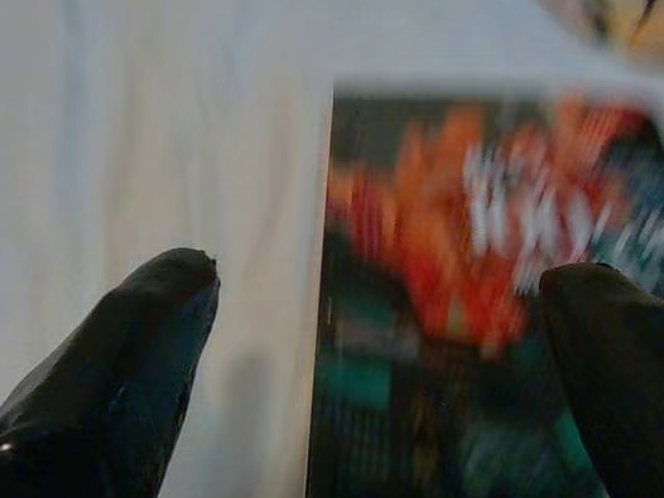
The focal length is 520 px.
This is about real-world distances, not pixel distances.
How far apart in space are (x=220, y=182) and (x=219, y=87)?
2.48 inches

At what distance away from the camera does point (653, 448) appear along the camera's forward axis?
64 mm

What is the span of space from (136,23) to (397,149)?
0.18 metres

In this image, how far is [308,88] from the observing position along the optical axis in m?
0.25

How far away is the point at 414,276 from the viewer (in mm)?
184

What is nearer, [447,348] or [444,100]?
[447,348]

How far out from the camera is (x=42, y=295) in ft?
0.63

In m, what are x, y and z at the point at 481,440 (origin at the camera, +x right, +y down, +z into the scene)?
(0.045, 0.058, 0.156)

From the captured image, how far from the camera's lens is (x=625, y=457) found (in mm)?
70

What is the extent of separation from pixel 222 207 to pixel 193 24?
0.14 meters

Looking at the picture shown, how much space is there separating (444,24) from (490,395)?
21.0cm

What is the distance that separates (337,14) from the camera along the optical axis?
0.29 meters

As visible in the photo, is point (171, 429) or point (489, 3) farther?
point (489, 3)

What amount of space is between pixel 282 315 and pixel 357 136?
8.8cm

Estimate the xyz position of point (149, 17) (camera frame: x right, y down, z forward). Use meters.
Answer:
(-0.104, -0.132, 0.289)

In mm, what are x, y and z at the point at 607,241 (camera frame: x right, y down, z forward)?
(105, -3, 194)

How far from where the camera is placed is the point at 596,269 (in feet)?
0.30

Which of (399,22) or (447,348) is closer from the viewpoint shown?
(447,348)

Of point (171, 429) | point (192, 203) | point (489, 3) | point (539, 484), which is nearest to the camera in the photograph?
point (171, 429)

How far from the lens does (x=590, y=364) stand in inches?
3.10

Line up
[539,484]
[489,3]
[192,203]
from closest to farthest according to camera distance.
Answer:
1. [539,484]
2. [192,203]
3. [489,3]

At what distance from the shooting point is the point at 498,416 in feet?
0.52

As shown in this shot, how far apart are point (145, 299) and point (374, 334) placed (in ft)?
0.35
